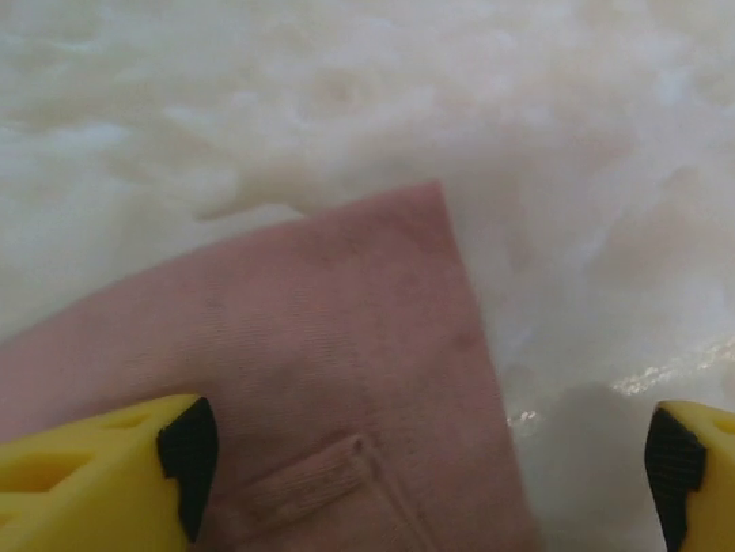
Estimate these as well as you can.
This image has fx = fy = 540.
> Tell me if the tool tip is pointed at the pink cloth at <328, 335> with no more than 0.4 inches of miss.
Nope.
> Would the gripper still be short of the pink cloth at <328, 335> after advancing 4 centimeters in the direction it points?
Nope.
